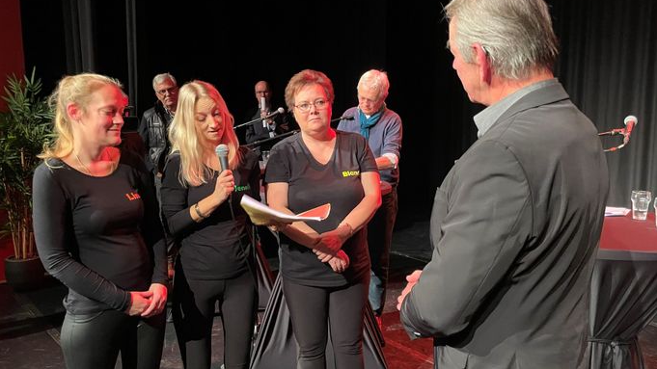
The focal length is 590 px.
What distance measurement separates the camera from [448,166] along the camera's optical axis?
8261 mm

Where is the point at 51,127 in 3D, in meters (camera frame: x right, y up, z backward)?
(-2.13, 0.44, -4.56)

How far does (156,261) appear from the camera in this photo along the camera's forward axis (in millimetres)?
2168

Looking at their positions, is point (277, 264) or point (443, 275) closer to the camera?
point (443, 275)

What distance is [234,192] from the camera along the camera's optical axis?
233 centimetres

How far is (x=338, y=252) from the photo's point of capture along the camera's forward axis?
7.58 ft

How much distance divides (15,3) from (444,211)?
15.6 feet

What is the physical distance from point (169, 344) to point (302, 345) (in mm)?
1590

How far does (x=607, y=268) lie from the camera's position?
83.9 inches

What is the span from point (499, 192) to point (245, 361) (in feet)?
5.26

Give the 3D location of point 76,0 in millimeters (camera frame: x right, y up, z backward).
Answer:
(-2154, 1577, -5057)

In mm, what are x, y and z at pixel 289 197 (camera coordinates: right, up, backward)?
(-156, -51, -2386)

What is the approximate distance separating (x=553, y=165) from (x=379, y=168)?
2.64 metres

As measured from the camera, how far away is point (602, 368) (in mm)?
2251

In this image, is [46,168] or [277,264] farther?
[277,264]

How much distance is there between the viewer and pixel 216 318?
409cm

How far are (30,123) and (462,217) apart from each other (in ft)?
14.0

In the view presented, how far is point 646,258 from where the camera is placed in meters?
2.05

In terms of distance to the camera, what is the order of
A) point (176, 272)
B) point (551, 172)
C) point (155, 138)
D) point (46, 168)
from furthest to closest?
point (155, 138)
point (176, 272)
point (46, 168)
point (551, 172)

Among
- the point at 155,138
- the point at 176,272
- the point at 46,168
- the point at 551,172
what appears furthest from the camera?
the point at 155,138

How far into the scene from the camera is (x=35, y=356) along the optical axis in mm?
3521

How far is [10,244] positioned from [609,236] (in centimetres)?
466
